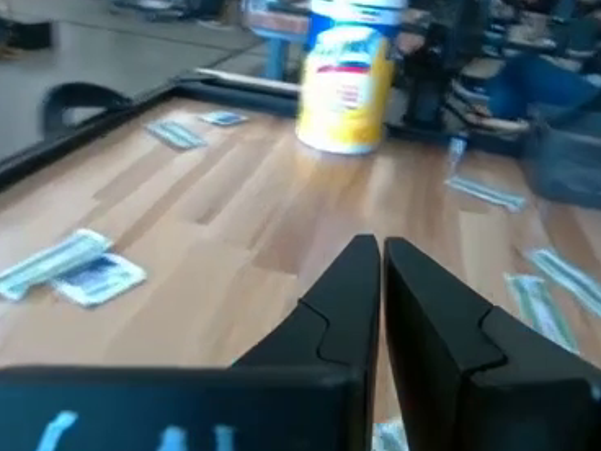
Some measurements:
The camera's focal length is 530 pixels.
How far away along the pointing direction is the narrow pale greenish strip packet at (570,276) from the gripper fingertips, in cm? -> About 30.8 cm
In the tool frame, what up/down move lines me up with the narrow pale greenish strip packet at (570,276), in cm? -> Down: 18.7 cm
